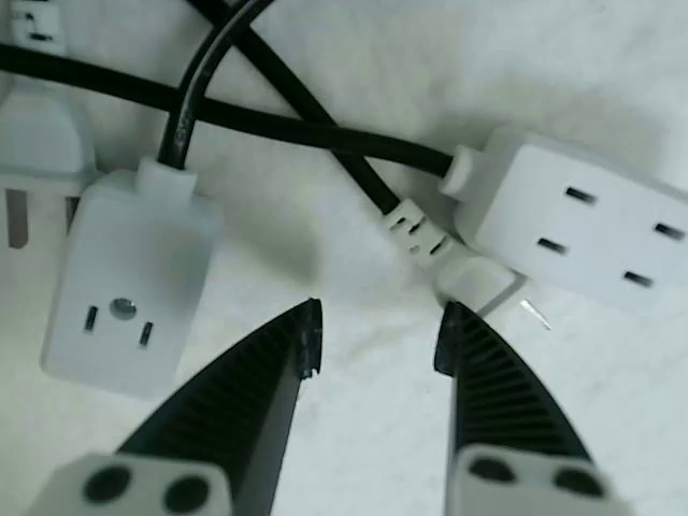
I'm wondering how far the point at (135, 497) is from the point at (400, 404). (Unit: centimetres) approx. 9.2 centimetres
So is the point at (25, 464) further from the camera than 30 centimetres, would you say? no
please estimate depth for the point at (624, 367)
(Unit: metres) approx. 0.145 metres
